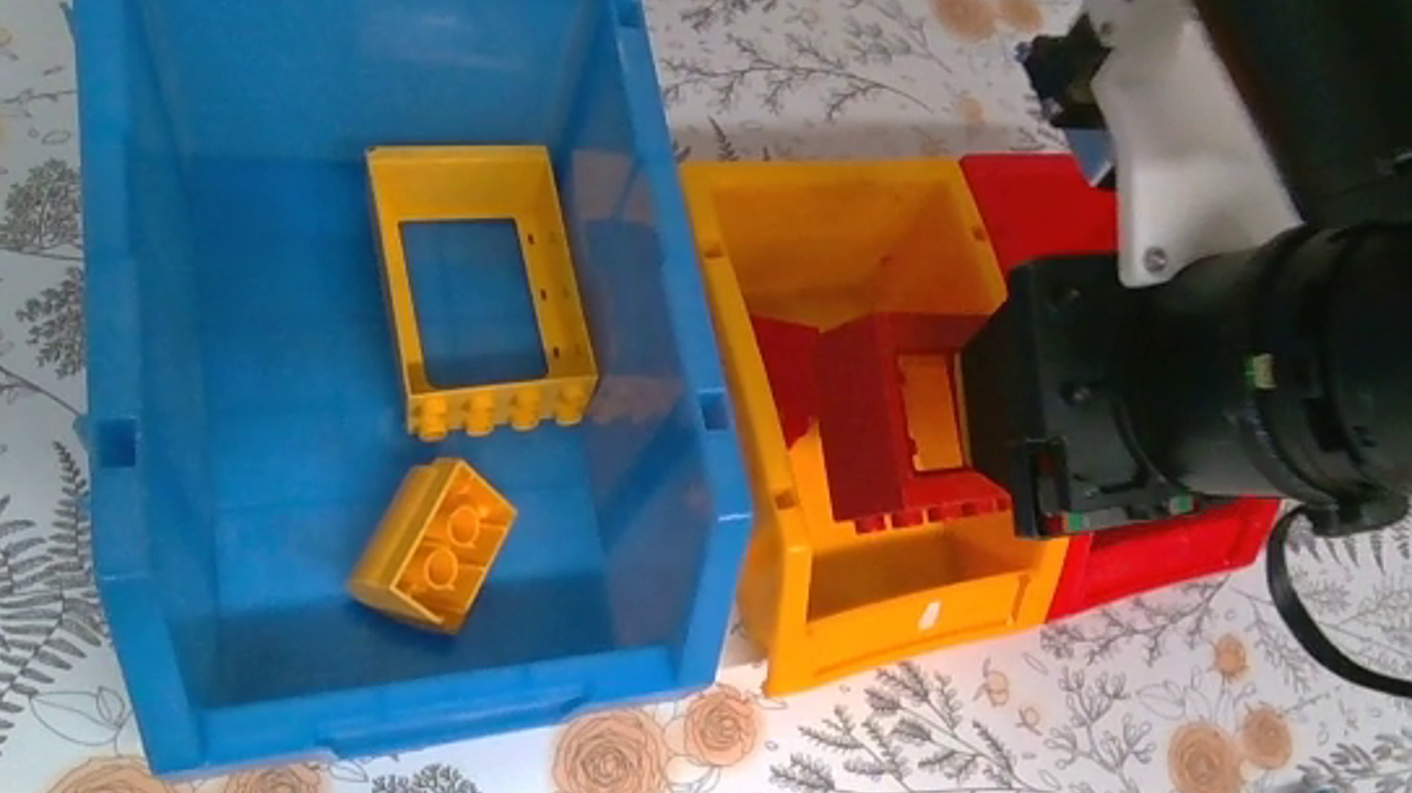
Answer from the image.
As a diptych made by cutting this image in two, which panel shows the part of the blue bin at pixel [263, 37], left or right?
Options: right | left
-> left
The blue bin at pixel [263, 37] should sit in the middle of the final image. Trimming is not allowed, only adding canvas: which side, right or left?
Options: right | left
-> left
